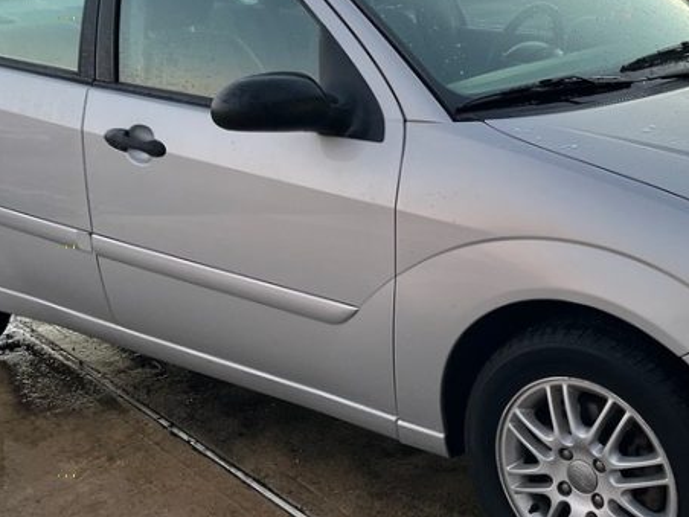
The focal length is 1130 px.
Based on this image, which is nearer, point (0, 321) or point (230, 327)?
point (230, 327)

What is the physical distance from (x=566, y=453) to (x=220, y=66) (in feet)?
4.82

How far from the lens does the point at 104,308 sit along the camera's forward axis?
3.68m

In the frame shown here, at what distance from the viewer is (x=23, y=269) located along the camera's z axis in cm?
393

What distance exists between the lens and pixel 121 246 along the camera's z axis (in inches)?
137

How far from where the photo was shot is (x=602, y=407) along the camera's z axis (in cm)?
245

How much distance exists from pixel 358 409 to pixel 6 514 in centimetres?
110

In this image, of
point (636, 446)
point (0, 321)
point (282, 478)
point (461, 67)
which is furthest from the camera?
point (0, 321)

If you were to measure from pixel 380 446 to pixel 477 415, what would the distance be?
3.00 feet

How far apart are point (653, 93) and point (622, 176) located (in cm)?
58

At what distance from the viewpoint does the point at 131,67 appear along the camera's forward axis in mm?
3447

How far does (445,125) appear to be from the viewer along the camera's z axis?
8.79ft

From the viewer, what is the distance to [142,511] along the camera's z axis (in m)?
3.28

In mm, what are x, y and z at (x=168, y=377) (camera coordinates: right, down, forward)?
(-628, 430, 4196)

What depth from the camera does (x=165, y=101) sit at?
3.30m

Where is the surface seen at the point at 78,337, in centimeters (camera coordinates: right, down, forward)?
(-105, 32, 469)

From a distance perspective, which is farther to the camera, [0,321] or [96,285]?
[0,321]

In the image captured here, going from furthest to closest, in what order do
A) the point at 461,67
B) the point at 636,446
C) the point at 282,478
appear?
the point at 282,478, the point at 461,67, the point at 636,446

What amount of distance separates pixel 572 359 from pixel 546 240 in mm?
265

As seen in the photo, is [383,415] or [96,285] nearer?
[383,415]

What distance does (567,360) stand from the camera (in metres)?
2.43

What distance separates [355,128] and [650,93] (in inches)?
30.6

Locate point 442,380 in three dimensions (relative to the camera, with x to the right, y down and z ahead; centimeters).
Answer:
(24, 30, 274)
